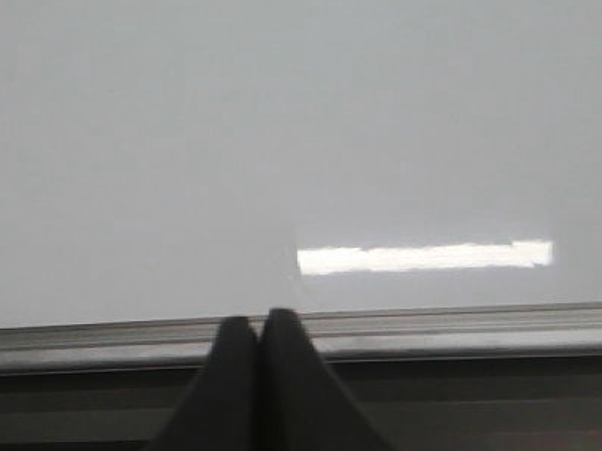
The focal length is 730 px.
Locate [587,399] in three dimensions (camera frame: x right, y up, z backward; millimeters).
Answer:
(133, -80, -358)

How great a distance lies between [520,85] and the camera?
0.32m

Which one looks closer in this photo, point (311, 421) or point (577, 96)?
point (311, 421)

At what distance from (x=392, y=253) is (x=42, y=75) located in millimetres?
193

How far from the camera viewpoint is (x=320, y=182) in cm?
33.5

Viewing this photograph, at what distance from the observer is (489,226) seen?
0.32 meters

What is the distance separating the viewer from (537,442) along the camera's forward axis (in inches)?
15.09

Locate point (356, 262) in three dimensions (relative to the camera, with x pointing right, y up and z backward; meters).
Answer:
(0.025, -0.016, -0.331)

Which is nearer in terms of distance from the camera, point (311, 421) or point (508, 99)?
point (311, 421)

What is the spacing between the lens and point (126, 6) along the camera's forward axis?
13.88 inches

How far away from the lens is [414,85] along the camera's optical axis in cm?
33.1

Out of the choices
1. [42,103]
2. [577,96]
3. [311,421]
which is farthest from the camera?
[42,103]

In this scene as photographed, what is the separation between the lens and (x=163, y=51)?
34.9 centimetres

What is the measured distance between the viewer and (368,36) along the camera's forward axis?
1.097 ft

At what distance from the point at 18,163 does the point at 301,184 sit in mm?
142

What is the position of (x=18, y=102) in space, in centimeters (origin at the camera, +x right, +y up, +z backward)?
(-14.2, 6.2, -35.8)

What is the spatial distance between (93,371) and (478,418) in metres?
0.19

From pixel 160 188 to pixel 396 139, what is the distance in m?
0.11

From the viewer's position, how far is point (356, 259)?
1.085 feet

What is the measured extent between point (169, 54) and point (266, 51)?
4.8 centimetres

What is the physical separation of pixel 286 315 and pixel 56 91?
0.28 meters

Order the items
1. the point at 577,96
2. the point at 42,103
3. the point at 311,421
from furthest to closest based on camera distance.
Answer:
the point at 42,103, the point at 577,96, the point at 311,421

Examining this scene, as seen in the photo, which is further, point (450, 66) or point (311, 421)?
point (450, 66)
